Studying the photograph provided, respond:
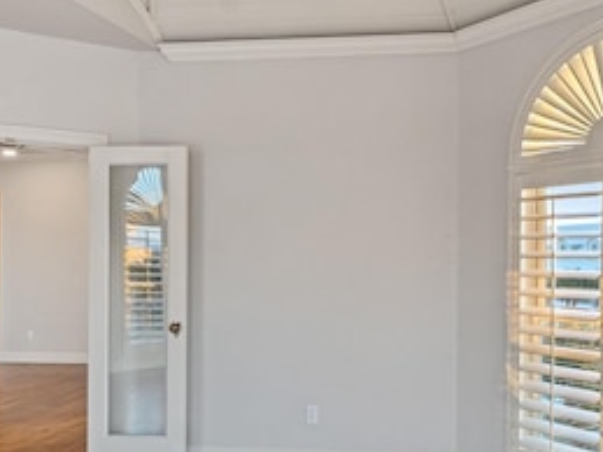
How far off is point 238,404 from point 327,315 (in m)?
0.89

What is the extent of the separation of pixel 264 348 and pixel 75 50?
2394 millimetres

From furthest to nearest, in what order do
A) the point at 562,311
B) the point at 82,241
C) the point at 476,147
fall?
1. the point at 82,241
2. the point at 476,147
3. the point at 562,311

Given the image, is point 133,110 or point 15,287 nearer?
point 133,110

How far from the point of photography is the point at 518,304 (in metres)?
3.57

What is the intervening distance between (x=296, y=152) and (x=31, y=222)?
6.19 metres

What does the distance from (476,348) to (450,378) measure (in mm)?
289

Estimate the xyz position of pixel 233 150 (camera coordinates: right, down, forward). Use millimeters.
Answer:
(-450, -511, 4380)

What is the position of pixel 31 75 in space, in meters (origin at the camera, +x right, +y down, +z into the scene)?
(-1.74, -0.96, 4.27)

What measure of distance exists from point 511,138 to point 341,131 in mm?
1141

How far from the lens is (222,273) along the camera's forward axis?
171 inches

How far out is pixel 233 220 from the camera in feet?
14.3

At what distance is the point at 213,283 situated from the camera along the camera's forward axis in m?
4.35

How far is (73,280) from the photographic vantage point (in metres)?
8.96

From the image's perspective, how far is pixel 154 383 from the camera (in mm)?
4267

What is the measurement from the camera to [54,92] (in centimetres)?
433

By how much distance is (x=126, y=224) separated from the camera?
14.3 feet

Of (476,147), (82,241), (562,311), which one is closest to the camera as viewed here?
(562,311)

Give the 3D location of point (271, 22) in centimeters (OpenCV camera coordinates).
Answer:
(-18, -132, 417)

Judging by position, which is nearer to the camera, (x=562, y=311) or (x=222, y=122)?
(x=562, y=311)

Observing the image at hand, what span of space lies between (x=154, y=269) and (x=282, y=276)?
0.89m

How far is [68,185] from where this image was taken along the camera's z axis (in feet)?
29.7

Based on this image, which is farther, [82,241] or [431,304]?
[82,241]
